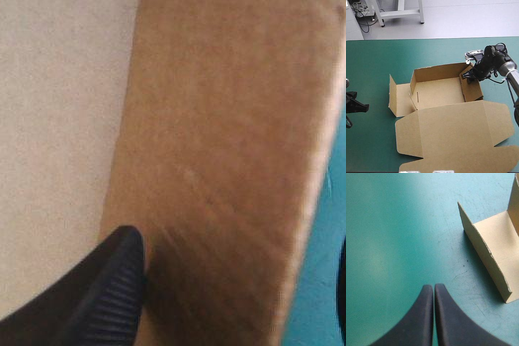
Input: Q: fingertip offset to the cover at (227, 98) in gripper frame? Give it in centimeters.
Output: 0.3 centimetres to the left, 4.3 centimetres up and 0.1 centimetres forward.
